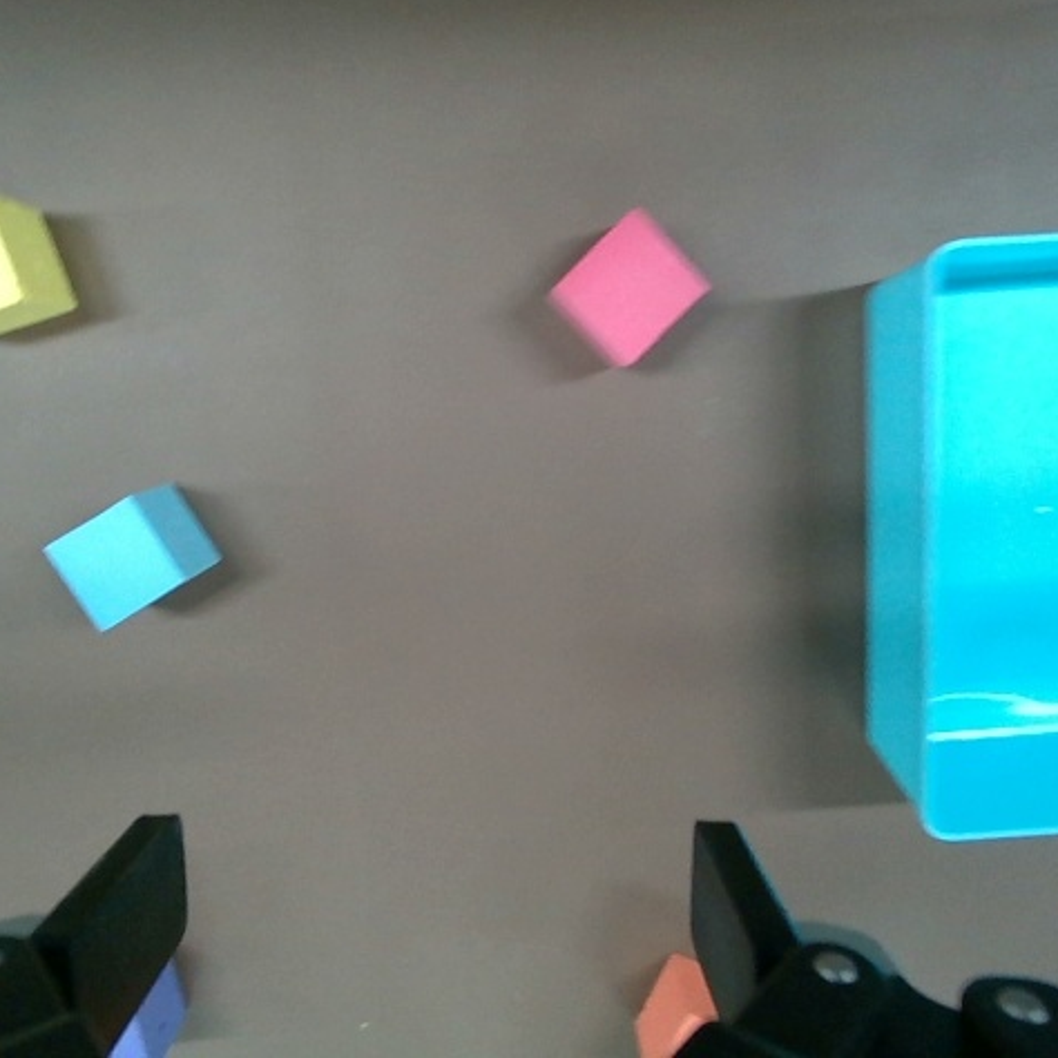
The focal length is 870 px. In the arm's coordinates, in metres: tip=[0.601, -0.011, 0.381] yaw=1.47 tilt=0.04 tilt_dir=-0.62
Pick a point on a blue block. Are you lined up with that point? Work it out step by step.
Blue block: at (148, 543)
Where the gripper would land: (491, 529)
Gap right in the picture: about -0.190 m
Gap up in the picture: about 0.005 m
Picture right, in the arm's axes = (cos(yaw), sin(yaw)) = (cos(1.47), sin(1.47)) = (0.101, 0.995)
Picture up, in the arm's axes = (-sin(yaw), cos(yaw)) = (-0.995, 0.101)
Move = gap right * picture right + gap up * picture up = -0.190 * (0.101, 0.995) + 0.005 * (-0.995, 0.101) = (-0.024, -0.189) m
Goal = tip + move = (0.601, -0.011) + (-0.024, -0.189) = (0.577, -0.200) m
Distance to move = sqrt((-0.024)^2 + (-0.189)^2) = 0.191 m
Lined up (within 0.02 m)? 0.191 >= 0.02, so no
